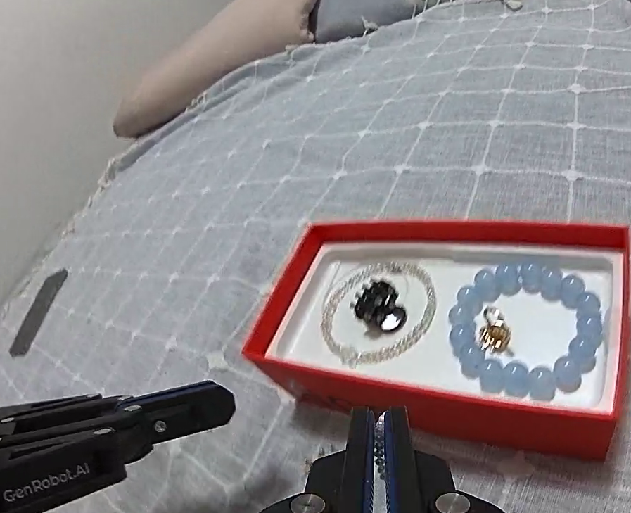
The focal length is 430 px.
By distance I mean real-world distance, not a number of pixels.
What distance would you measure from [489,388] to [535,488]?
5.3cm

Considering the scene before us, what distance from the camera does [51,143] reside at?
1.355m

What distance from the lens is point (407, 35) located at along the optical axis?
63.8cm

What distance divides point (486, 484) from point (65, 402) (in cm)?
20.6

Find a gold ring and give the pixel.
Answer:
(494, 336)

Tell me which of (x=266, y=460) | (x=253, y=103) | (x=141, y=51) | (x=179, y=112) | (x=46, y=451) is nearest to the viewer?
(x=46, y=451)

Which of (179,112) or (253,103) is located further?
(179,112)

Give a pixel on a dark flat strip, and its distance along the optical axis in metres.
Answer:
(38,308), 0.626 metres

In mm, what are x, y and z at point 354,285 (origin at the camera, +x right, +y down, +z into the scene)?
(22, 16, 246)

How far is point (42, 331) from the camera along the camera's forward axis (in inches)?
22.15

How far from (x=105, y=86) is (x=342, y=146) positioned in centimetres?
147.8

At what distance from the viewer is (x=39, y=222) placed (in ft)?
4.410

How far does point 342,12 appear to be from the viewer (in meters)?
0.789

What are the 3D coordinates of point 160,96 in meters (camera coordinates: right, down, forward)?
(-0.375, -0.382, 0.939)

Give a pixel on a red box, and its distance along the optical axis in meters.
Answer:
(443, 421), 0.175 meters

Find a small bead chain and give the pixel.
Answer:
(378, 446)

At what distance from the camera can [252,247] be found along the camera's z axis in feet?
1.277

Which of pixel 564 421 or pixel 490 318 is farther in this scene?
pixel 490 318

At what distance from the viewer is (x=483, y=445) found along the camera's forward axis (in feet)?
0.589

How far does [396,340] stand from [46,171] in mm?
1587

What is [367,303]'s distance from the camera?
0.210m
